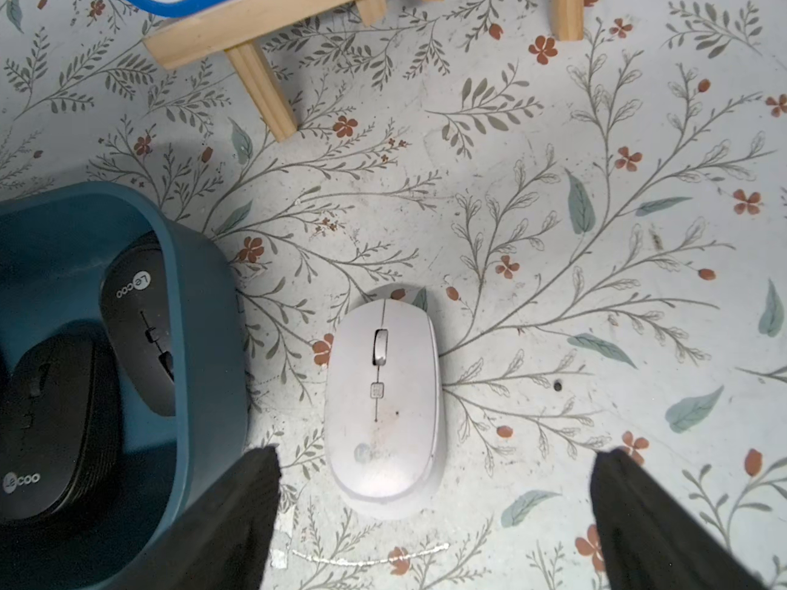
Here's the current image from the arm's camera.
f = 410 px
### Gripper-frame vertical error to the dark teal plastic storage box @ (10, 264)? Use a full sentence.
In the gripper's frame, the vertical correction needed to align with the dark teal plastic storage box @ (10, 264) is 3.0 cm down.

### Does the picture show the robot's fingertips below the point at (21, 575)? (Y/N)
N.

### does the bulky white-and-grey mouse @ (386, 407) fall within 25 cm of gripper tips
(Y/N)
Y

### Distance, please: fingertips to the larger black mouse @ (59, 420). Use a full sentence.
From the fingertips, the distance to the larger black mouse @ (59, 420) comes to 23.7 cm.

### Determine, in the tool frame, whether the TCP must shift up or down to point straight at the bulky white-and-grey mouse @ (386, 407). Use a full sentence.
For pointing at the bulky white-and-grey mouse @ (386, 407), the required vertical shift in the tool frame is down.

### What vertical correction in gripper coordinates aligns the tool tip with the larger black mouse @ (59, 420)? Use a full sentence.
For the arm to point straight at the larger black mouse @ (59, 420), its up/down shift in the tool frame is 8.9 cm down.

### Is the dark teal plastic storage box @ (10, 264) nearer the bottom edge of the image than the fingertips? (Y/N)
N.

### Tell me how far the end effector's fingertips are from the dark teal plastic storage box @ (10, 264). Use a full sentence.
Right now, the dark teal plastic storage box is 28.8 cm from the gripper tips.

